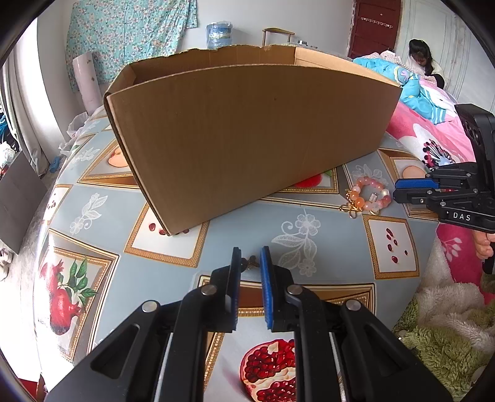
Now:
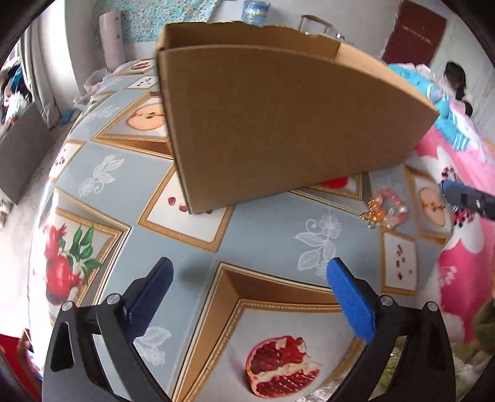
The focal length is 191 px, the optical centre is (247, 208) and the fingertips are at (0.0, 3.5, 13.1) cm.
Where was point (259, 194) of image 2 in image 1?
[232, 206]
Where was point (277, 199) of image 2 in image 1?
[250, 208]
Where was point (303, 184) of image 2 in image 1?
[276, 189]
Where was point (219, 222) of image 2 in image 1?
[196, 239]
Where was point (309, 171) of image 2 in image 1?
[280, 175]
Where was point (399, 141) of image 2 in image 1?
[370, 128]
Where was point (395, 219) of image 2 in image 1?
[378, 204]
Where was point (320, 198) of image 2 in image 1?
[293, 199]
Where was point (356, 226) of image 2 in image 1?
[336, 219]
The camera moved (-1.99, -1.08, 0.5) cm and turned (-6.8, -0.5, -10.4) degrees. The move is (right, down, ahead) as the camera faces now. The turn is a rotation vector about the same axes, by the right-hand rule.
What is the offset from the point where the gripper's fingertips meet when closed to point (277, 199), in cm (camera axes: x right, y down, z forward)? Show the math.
In image 1: (250, 208)
Lens distortion: small
Corrected for the turn = (250, 208) rotated by (6.8, 0.5, 10.4) degrees = (254, 186)
Parallax in x = 254 - 277 = -23 px
Pixels from centre = 254 - 247 = 7 px
Depth = (focal length * move right - pixels from centre * move ahead) / parallax = (191 * (-1.99) - 7 * 0.5) / (-23) = (-380.09 - 3.5) / (-23) = -383.59 / (-23) = 16.7 cm
Right of the camera = (x - centre x) * depth / focal length = (277 - 247) * 16.7 / 191 = 2.6 cm
Down from the camera = (y - centre y) * depth / focal length = (199 - 208) * 16.7 / 191 = -0.8 cm
Offset = (right, down, depth) - fingertips = (2.6, -0.8, 16.7) - (0.0, 3.5, 13.1) = (2.6, -4.3, 3.6) cm
Between the fingers? no
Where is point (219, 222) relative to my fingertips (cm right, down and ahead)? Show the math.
In image 1: (196, 239)
Lens distortion: too large to triangulate
Depth ≈ 14.1 cm
Right of the camera = (x - centre x) * depth / focal length = (219 - 247) * 14.1 / 191 = -2.1 cm
Down from the camera = (y - centre y) * depth / focal length = (222 - 208) * 14.1 / 191 = 1.0 cm
Offset = (right, down, depth) - fingertips = (-2.1, 1.0, 14.1) - (0.0, 3.5, 13.1) = (-2.1, -2.5, 1.0) cm
Between the fingers? no
